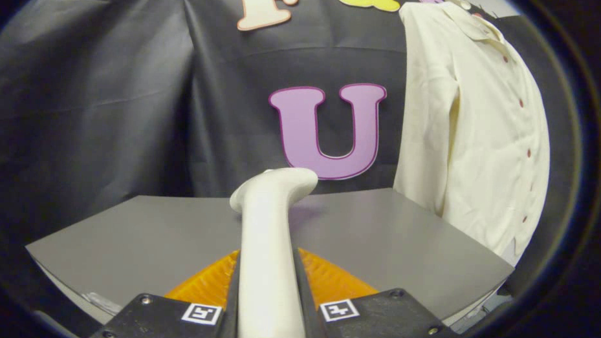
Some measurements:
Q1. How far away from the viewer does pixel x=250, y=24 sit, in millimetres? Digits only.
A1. 495

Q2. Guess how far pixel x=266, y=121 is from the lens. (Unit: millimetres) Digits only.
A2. 595

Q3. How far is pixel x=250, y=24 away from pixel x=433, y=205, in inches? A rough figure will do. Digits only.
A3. 28

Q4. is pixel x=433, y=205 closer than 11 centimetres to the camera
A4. no

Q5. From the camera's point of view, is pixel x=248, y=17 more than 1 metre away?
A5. no

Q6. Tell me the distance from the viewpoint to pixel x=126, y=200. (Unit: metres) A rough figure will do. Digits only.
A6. 0.33

